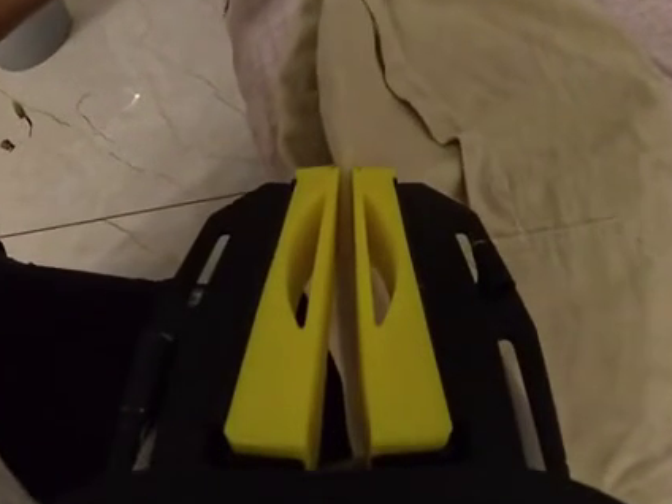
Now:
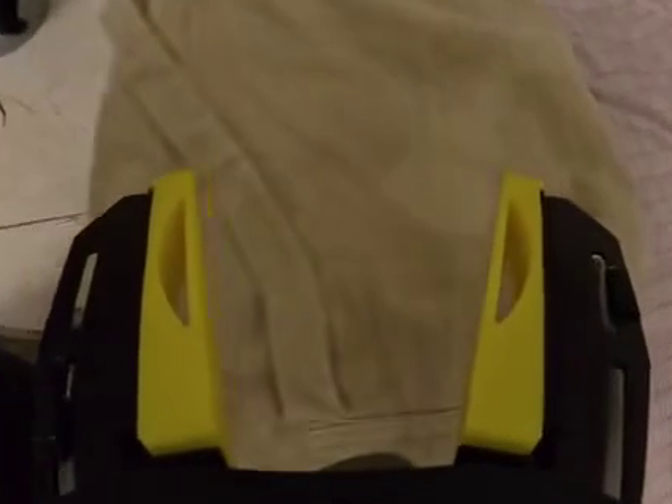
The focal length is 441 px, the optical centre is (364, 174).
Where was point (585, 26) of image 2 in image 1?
[598, 6]
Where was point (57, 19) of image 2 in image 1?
[82, 37]
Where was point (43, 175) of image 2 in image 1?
[73, 180]
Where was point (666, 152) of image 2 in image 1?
[667, 87]
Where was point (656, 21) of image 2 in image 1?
[647, 4]
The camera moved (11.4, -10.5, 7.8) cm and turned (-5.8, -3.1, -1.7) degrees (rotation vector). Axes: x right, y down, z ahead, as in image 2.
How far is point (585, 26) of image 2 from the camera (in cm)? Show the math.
Same point in image 1: (598, 6)
Lens distortion: too large to triangulate
Estimated depth ≈ 33.2 cm
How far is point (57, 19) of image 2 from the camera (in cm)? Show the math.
Same point in image 1: (82, 37)
Lens distortion: too large to triangulate
Estimated depth ≈ 106.5 cm
